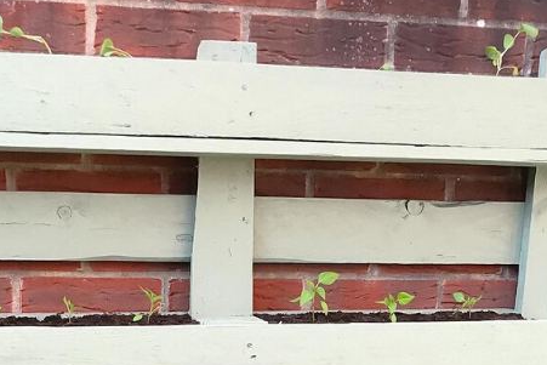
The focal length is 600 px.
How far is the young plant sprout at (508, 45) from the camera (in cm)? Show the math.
Endpoints: (490, 62), (539, 31)
Real size ≈ 8.9 cm
Size in pixels = sqrt((539 - 490)^2 + (62 - 31)^2) = 58 px
Distance from the camera = focal length * real size / size in pixels = 600 * 8.9 / 58 = 92.1 cm
